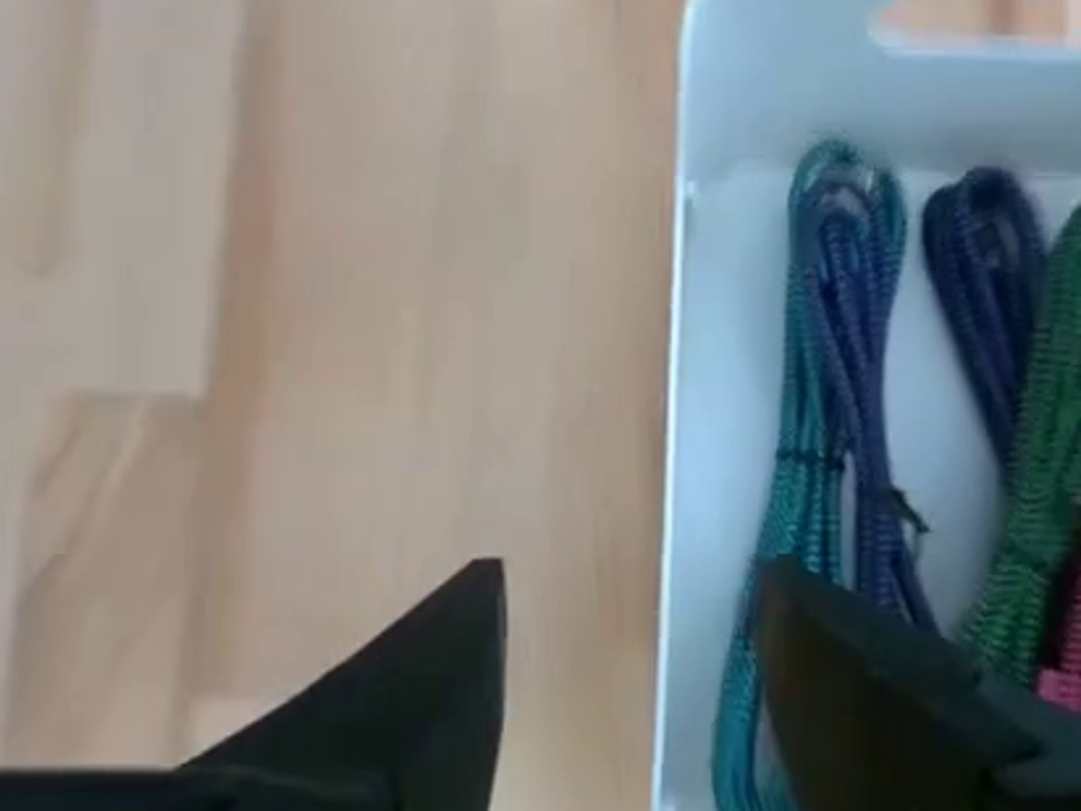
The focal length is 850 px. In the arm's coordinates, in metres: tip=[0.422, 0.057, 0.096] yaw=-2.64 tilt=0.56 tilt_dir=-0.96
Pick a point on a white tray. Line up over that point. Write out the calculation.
White tray: pixel (780, 72)
Spot straight below the gripper: (633, 602)
Offset right in the image ≈ 0.034 m
Offset up in the image ≈ 0.114 m
Image right, in the arm's axes = (cos(yaw), sin(yaw)) = (cos(-2.64), sin(-2.64)) = (-0.877, -0.481)
Image up, in the arm's axes = (-sin(yaw), cos(yaw)) = (0.481, -0.877)
Move = offset right × image right + offset up × image up = 0.034 × (-0.877, -0.481) + 0.114 × (0.481, -0.877) = (0.025, -0.116) m
Goal = tip + move = (0.422, 0.057) + (0.025, -0.116) = (0.447, -0.059) m
Length of the move = √(0.025² + (-0.116)²) = 0.119 m
Lined up already (within 0.02 m)? 0.119 ≥ 0.02, so no
